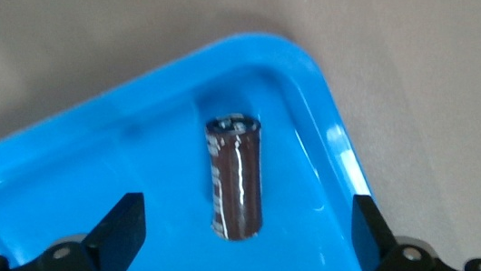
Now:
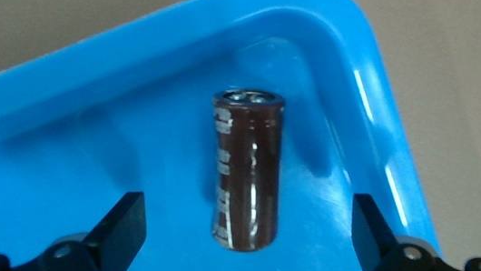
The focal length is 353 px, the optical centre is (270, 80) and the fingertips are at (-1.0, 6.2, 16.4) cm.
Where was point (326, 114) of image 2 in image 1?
[296, 128]
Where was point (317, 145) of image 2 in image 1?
[291, 154]
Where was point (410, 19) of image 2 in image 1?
[364, 50]
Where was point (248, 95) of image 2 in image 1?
[232, 121]
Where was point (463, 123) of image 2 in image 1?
[413, 131]
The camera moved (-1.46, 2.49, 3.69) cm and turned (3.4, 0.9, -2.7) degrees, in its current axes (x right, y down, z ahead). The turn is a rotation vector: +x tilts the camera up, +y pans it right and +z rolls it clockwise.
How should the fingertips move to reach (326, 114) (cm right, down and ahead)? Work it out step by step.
Match in image 1: (296, 128)
Lens distortion: small
Corrected for the turn = (296, 128) rotated by (-3.4, -0.9, 2.7) degrees = (288, 151)
Parallax in x = 288 − 326 = -38 px
Pixels from centre = 288 − 270 = 18 px
Depth = (focal length × move right − pixels from centre × move ahead) / parallax = (353 × (-1.46) − 18 × 3.69) / (-38) = (-515.38 − 66.42) / (-38) = -581.8 / (-38) = 15.3 cm
Right of the camera = (x − centre x) × depth / focal length = (326 − 270) × 15.3 / 353 = 2.4 cm
Down from the camera = (y − centre y) × depth / focal length = (114 − 80) × 15.3 / 353 = 1.5 cm
Offset = (right, down, depth) − fingertips = (2.4, 1.5, 15.3) − (-1.0, 6.2, 16.4) = (3.4, -4.7, -1.1) cm
Between the fingers? no
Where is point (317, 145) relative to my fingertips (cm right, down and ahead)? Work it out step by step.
Match in image 1: (291, 154)
Lens distortion: small
Corrected for the turn = (291, 154) rotated by (-3.4, -0.9, 2.7) degrees = (282, 177)
Parallax in x = 282 − 317 = -35 px
Pixels from centre = 282 − 270 = 12 px
Depth = (focal length × move right − pixels from centre × move ahead) / parallax = (353 × (-1.46) − 12 × 3.69) / (-35) = (-515.38 − 44.28) / (-35) = -559.66 / (-35) = 16.0 cm
Right of the camera = (x − centre x) × depth / focal length = (317 − 270) × 16.0 / 353 = 2.1 cm
Down from the camera = (y − centre y) × depth / focal length = (145 − 80) × 16.0 / 353 = 2.9 cm
Offset = (right, down, depth) − fingertips = (2.1, 2.9, 16.0) − (-1.0, 6.2, 16.4) = (3.1, -3.3, -0.4) cm
Between the fingers? no
